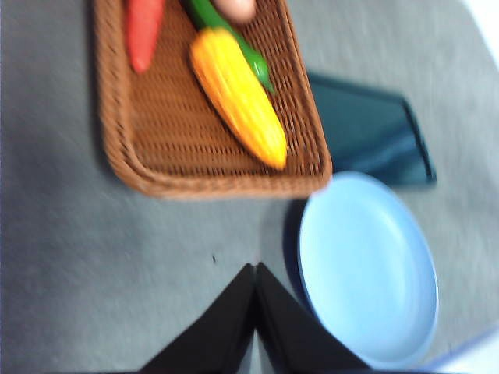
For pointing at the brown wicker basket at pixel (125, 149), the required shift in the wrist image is up.
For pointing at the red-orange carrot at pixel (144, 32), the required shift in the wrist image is up.
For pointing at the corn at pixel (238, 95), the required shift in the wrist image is up.
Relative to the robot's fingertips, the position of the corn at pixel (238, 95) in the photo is higher.
